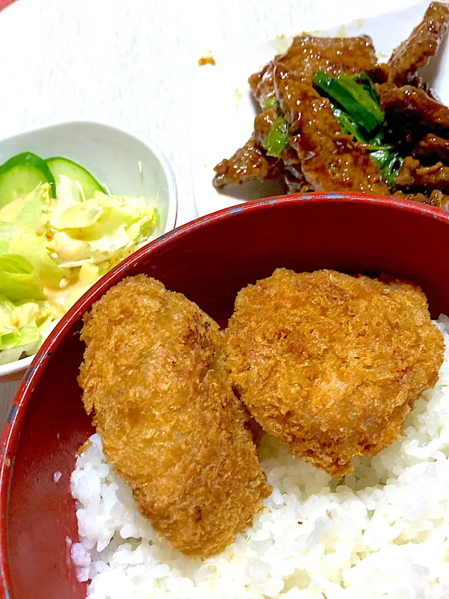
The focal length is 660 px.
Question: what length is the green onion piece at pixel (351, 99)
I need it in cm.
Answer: 3.6 cm

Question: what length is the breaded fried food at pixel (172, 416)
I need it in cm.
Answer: 9.0 cm

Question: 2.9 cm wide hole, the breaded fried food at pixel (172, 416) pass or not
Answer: No

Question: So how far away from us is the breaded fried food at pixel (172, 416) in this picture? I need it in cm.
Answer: 20.5 cm

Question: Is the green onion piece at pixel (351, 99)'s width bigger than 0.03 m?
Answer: No

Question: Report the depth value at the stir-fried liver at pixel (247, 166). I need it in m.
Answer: 0.295 m

